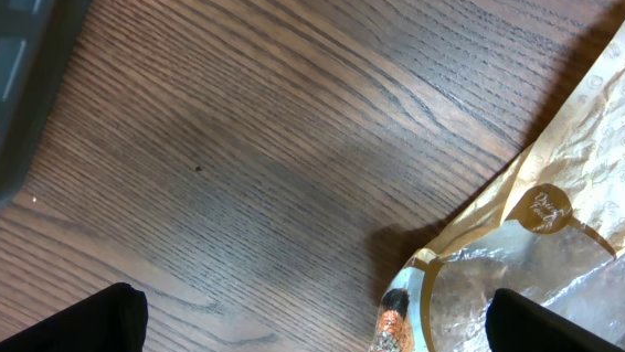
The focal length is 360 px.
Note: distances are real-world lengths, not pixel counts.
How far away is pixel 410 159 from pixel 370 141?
0.022m

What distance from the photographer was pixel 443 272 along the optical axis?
17.9cm

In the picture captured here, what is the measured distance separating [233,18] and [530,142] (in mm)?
158

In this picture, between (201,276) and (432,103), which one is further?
(201,276)

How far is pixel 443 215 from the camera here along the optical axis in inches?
7.40

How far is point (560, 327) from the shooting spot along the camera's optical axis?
0.071m

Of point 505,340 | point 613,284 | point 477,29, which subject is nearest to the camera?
point 505,340

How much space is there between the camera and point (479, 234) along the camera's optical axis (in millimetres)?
184

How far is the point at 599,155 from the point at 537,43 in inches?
2.51

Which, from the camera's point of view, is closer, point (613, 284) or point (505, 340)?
point (505, 340)

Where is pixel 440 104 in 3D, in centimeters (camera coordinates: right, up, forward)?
(6.3, 3.5, 17.6)

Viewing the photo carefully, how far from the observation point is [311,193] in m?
0.190

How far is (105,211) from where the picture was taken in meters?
0.201

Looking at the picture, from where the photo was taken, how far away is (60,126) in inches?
7.53

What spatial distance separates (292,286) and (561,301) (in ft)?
0.485

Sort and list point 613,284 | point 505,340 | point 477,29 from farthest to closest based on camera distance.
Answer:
point 613,284
point 477,29
point 505,340

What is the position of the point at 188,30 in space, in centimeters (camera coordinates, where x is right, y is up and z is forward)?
(-6.1, 7.2, 17.6)

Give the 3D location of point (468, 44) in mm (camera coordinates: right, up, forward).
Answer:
(74, 62, 169)

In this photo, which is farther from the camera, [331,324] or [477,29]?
[331,324]

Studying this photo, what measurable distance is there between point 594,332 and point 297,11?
0.766 feet

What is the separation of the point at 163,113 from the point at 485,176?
168 mm

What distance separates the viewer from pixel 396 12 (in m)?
0.168

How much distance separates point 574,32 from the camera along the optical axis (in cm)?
16.5
